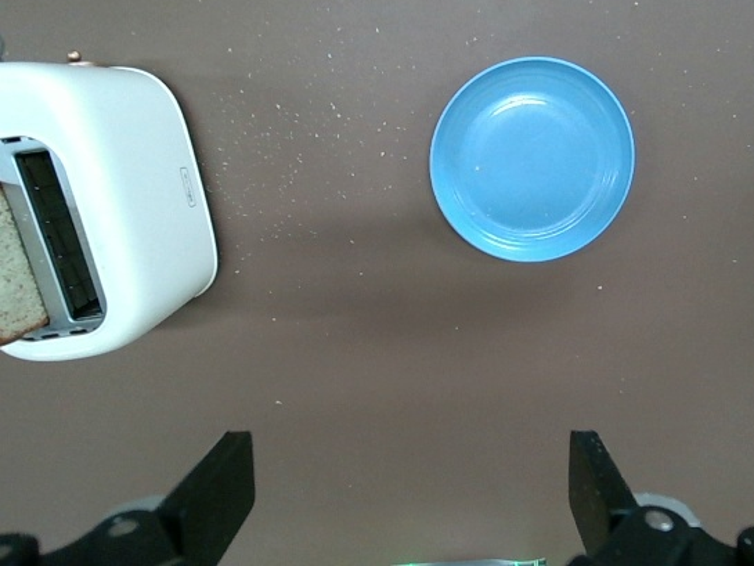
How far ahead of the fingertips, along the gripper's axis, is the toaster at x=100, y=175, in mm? 227 mm
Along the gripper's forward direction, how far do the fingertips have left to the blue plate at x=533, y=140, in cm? 37.7 cm
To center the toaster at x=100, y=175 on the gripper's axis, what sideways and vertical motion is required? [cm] 24.0 cm left, 8.9 cm up
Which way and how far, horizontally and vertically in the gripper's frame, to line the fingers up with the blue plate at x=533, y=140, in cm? 9.4 cm right, 12.8 cm up
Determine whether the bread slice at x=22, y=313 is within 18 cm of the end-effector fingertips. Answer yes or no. no
